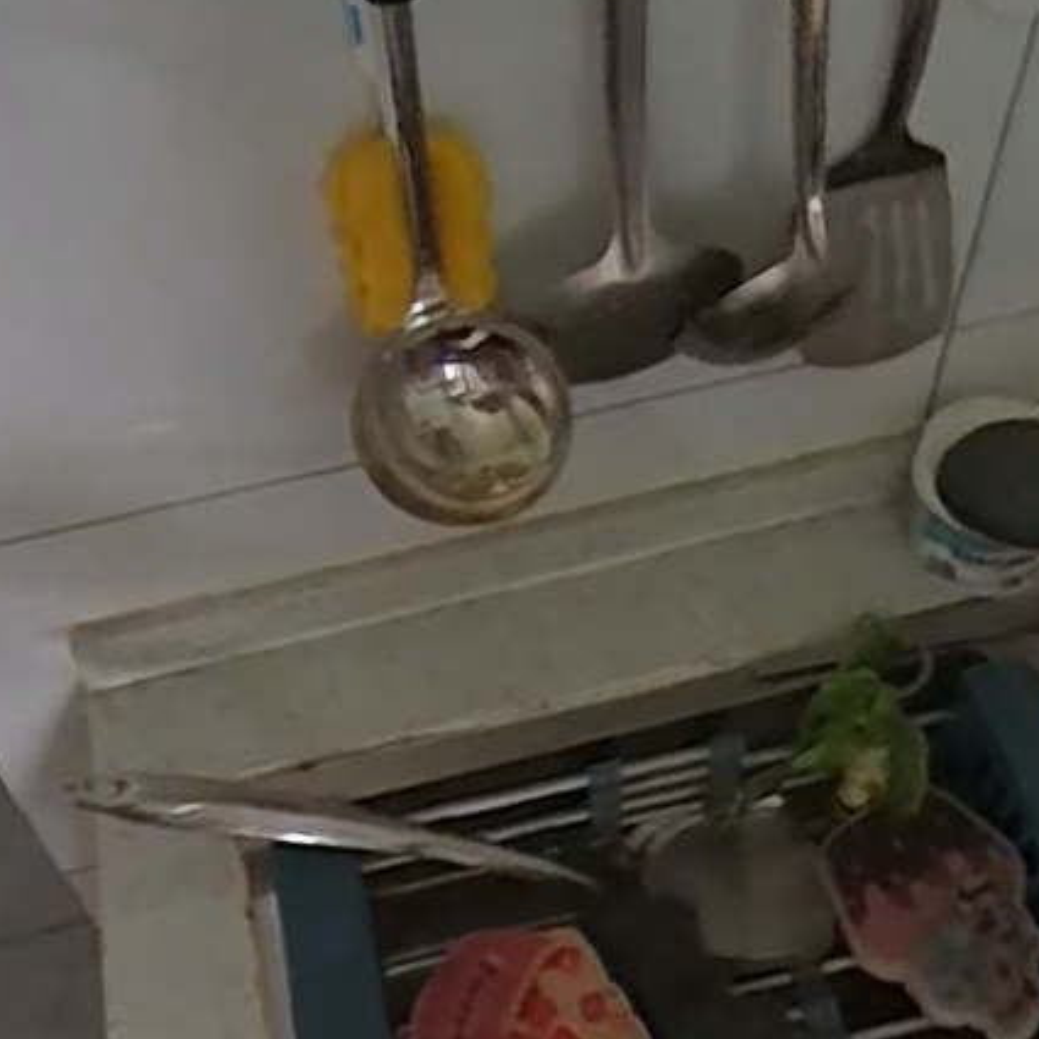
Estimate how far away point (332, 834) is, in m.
0.632
